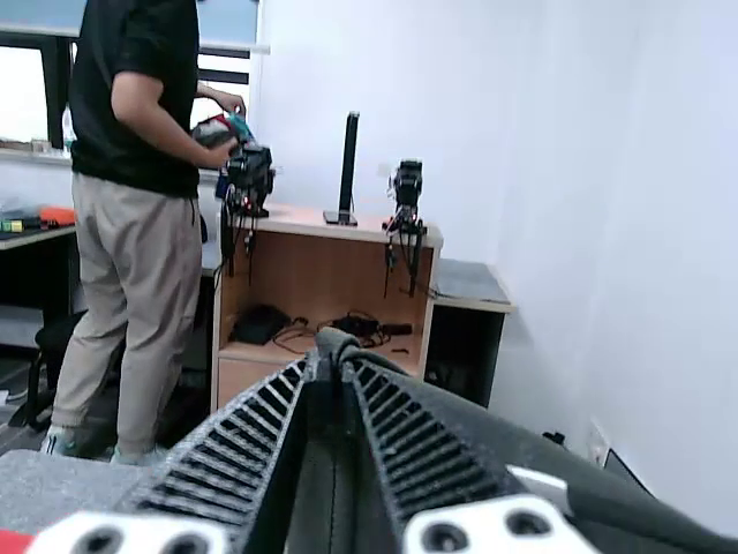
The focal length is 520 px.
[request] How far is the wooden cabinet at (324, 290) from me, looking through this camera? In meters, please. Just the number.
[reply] 1.46
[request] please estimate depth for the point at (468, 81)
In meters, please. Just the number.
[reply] 1.87
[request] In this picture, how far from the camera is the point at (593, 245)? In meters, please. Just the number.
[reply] 1.30
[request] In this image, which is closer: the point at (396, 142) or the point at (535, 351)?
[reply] point at (535, 351)
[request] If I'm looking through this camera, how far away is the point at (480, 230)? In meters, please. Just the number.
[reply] 1.97
